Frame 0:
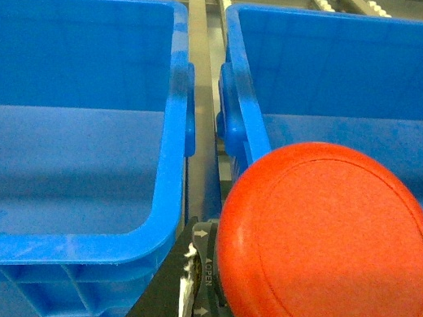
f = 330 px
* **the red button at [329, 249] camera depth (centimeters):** 5
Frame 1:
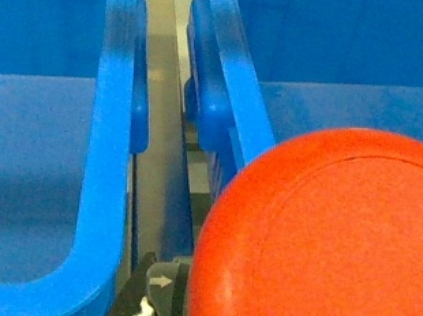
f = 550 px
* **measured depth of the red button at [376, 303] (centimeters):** 5
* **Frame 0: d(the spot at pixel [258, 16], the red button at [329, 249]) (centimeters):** 38
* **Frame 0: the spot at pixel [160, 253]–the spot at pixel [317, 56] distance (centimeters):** 35
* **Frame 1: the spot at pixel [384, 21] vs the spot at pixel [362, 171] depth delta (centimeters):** 39
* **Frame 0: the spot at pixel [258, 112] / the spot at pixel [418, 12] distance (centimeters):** 108
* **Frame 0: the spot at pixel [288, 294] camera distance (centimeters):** 6
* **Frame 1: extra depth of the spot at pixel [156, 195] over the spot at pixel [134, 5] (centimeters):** 10
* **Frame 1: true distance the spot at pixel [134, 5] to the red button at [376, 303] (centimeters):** 25
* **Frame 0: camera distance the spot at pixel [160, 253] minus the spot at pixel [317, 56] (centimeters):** -25
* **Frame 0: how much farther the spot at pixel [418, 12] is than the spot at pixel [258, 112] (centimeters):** 76
